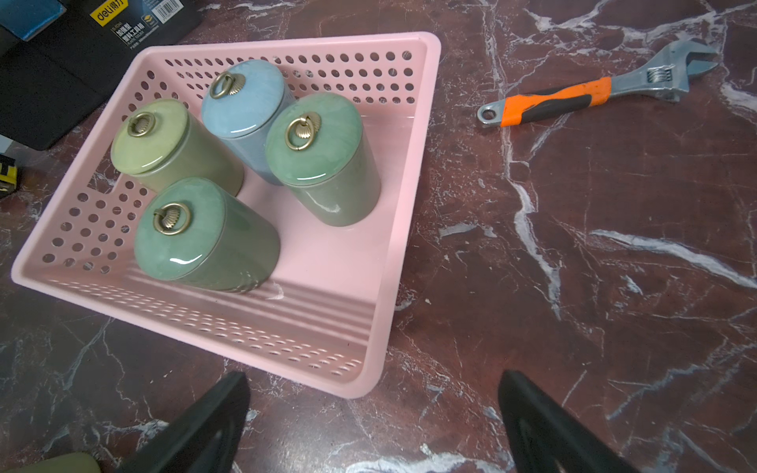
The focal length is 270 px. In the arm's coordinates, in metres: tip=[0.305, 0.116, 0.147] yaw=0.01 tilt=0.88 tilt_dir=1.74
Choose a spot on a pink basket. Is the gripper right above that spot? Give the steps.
Pink basket: pixel (306, 329)
Spot straight below the gripper: (404, 367)
Error right in the image ≈ -0.089 m
Error up in the image ≈ 0.028 m
Image right, in the arm's axes = (cos(yaw), sin(yaw)) = (cos(0.01), sin(0.01)) = (1.000, 0.010)
Image up, in the arm's axes = (-sin(yaw), cos(yaw)) = (-0.010, 1.000)
Move = error right × image right + error up × image up = -0.089 × (1.000, 0.010) + 0.028 × (-0.010, 1.000) = (-0.089, 0.027) m
Goal = tip + move = (0.305, 0.116) + (-0.089, 0.027) = (0.216, 0.143) m
Distance to move = √((-0.089)² + 0.027²) = 0.093 m
Lined up (within 0.02 m)? 0.093 ≥ 0.02, so no
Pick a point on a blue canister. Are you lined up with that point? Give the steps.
Blue canister: pixel (248, 95)
Spot straight below the gripper: (404, 367)
Error right in the image ≈ -0.114 m
Error up in the image ≈ 0.194 m
Image right, in the arm's axes = (cos(yaw), sin(yaw)) = (cos(0.01), sin(0.01)) = (1.000, 0.010)
Image up, in the arm's axes = (-sin(yaw), cos(yaw)) = (-0.010, 1.000)
Move = error right × image right + error up × image up = -0.114 × (1.000, 0.010) + 0.194 × (-0.010, 1.000) = (-0.116, 0.193) m
Goal = tip + move = (0.305, 0.116) + (-0.116, 0.193) = (0.189, 0.309) m
Distance to move = √((-0.116)² + 0.193²) = 0.225 m
Lined up (within 0.02 m)? 0.225 ≥ 0.02, so no
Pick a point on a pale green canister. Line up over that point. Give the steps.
Pale green canister: pixel (164, 148)
Spot straight below the gripper: (404, 367)
Error right in the image ≈ -0.194 m
Error up in the image ≈ 0.161 m
Image right, in the arm's axes = (cos(yaw), sin(yaw)) = (cos(0.01), sin(0.01)) = (1.000, 0.010)
Image up, in the arm's axes = (-sin(yaw), cos(yaw)) = (-0.010, 1.000)
Move = error right × image right + error up × image up = -0.194 × (1.000, 0.010) + 0.161 × (-0.010, 1.000) = (-0.196, 0.159) m
Goal = tip + move = (0.305, 0.116) + (-0.196, 0.159) = (0.109, 0.275) m
Distance to move = √((-0.196)² + 0.159²) = 0.252 m
Lined up to begin with (within 0.02 m)? 0.252 ≥ 0.02, so no
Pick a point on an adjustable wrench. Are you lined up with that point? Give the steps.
Adjustable wrench: pixel (658, 79)
Spot straight below the gripper: (404, 367)
Error right in the image ≈ 0.241 m
Error up in the image ≈ 0.224 m
Image right, in the arm's axes = (cos(yaw), sin(yaw)) = (cos(0.01), sin(0.01)) = (1.000, 0.010)
Image up, in the arm's axes = (-sin(yaw), cos(yaw)) = (-0.010, 1.000)
Move = error right × image right + error up × image up = 0.241 × (1.000, 0.010) + 0.224 × (-0.010, 1.000) = (0.239, 0.226) m
Goal = tip + move = (0.305, 0.116) + (0.239, 0.226) = (0.544, 0.342) m
Distance to move = √(0.239² + 0.226²) = 0.329 m
Lined up (within 0.02 m)? 0.329 ≥ 0.02, so no
